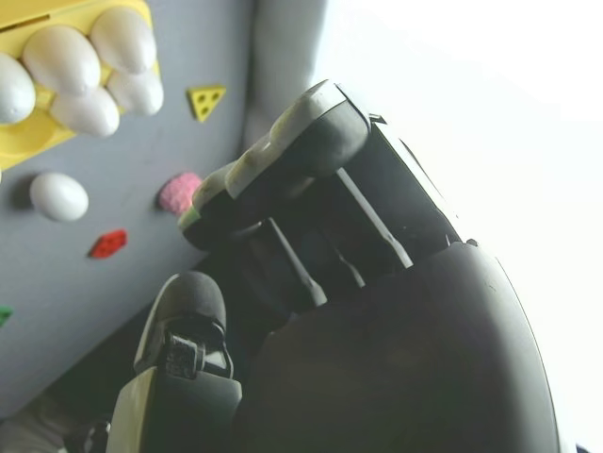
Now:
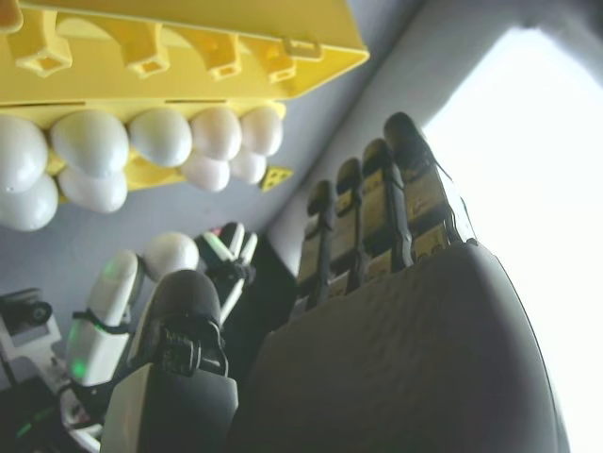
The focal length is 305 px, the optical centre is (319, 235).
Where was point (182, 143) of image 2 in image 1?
[14, 89]
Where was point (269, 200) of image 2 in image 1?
[219, 129]
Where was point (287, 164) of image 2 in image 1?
[214, 80]
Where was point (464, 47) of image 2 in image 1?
out of view
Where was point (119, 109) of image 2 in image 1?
out of view
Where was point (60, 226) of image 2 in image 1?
out of view
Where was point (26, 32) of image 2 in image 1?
out of view
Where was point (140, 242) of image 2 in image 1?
[92, 213]
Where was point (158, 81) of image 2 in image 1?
out of view
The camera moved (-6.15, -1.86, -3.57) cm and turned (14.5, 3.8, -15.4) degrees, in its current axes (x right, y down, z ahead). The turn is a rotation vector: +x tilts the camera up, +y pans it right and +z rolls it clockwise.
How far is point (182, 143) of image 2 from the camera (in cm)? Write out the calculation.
Same point in image 1: (14, 89)
Lens distortion: too large to triangulate
Depth ≈ 20.4 cm
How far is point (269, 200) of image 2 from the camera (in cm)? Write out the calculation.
Same point in image 1: (219, 129)
Lens distortion: small
Without the rotation = (219, 129) rotated by (-14.5, -3.8, 15.4) degrees = (224, 184)
Parallax in x = 224 - 269 = -45 px
Pixels from centre = 224 - 319 = -95 px
Depth = (focal length × move right - pixels from centre × move ahead) / parallax = (305 × (-6.15) - (-95) × (-3.57)) / (-45) = (-1875.75 - 339.15) / (-45) = -2214.9 / (-45) = 49.2 cm
